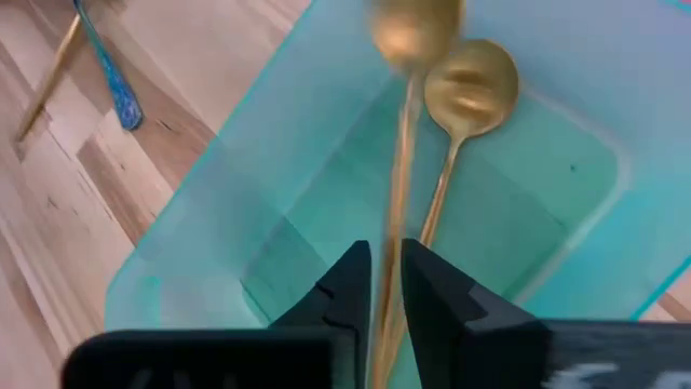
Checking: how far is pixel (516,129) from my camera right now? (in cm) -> It's about 15.4 cm away.
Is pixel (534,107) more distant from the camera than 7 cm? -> Yes
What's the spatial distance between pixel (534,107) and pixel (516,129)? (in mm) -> About 12 mm apart.
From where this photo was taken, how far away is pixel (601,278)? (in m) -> About 0.139 m.
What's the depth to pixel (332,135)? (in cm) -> It's roughly 17.4 cm from the lens.
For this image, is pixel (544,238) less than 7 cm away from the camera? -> No
